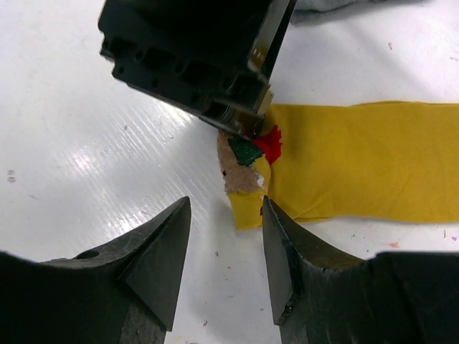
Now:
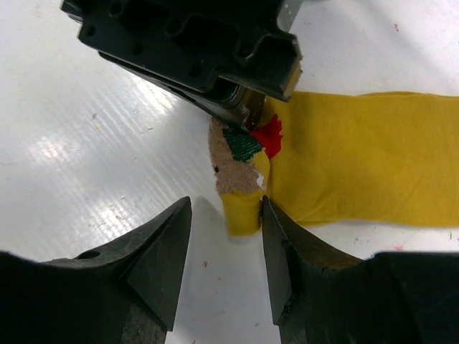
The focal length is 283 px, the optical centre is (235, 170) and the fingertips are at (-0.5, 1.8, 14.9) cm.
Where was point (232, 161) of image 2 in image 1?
[237, 166]
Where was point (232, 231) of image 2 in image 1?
[238, 225]
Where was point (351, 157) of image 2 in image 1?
[346, 160]
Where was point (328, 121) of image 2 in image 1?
[323, 129]
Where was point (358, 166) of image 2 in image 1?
[352, 168]
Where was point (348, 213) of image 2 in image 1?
[343, 209]
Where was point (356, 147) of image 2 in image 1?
[350, 151]
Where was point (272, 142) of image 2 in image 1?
[273, 149]
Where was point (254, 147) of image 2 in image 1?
[256, 154]
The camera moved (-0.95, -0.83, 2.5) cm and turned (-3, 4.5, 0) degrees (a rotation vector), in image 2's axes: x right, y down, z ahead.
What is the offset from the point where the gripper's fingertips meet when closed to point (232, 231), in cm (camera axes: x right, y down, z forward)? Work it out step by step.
Same point in image 1: (238, 225)
Lens distortion: small
With the camera's turn undone = (238, 225) rotated by (3, -4.5, 0) degrees = (216, 210)
Disparity in y = 210 - 231 = -21 px
Pixels from centre = 210 - 170 = 40 px
Depth = (focal length * move down - pixels from centre * move ahead) / disparity = (283 * (-0.83) - 40 * 2.5) / (-21) = (-234.89 - 100) / (-21) = -334.89 / (-21) = 15.9 cm
Right of the camera = (x - centre x) * depth / focal length = (232 - 235) * 15.9 / 283 = -0.2 cm
Down from the camera = (y - centre y) * depth / focal length = (231 - 170) * 15.9 / 283 = 3.4 cm
From the fingertips = (right, down, depth) - fingertips = (-0.2, 3.4, 15.9) - (-0.5, 1.8, 14.9) = (0.3, 1.6, 1.0) cm
Would closing now pinch that exact spot? no
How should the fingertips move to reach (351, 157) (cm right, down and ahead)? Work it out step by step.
Same point in image 1: (346, 160)
Lens distortion: small
With the camera's turn undone = (346, 160) rotated by (3, -4.5, 0) degrees = (321, 146)
Disparity in x = 321 - 351 = -30 px
Pixels from centre = 321 - 235 = 86 px
Depth = (focal length * move right - pixels from centre * move ahead) / disparity = (283 * (-0.95) - 86 * 2.5) / (-30) = (-268.85 - 215) / (-30) = -483.85 / (-30) = 16.1 cm
Right of the camera = (x - centre x) * depth / focal length = (351 - 235) * 16.1 / 283 = 6.6 cm
Down from the camera = (y - centre y) * depth / focal length = (157 - 170) * 16.1 / 283 = -0.7 cm
From the fingertips = (right, down, depth) - fingertips = (6.6, -0.7, 16.1) - (-0.5, 1.8, 14.9) = (7.1, -2.5, 1.2) cm
Would closing now pinch that exact spot? no
